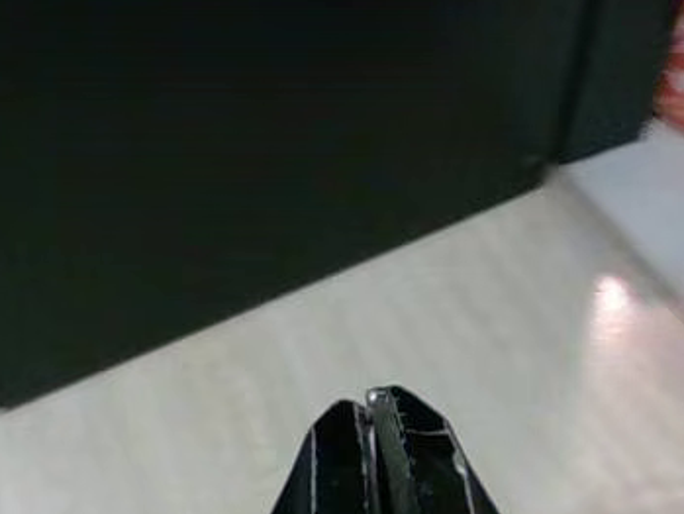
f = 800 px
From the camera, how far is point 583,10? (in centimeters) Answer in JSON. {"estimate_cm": 94.0}
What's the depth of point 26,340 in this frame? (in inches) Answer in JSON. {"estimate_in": 33.6}
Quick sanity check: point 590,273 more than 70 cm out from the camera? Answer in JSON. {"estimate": true}
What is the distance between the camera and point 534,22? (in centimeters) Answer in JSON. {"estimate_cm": 91.4}
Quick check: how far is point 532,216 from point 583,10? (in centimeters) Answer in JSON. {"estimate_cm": 26.3}
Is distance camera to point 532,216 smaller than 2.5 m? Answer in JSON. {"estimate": true}
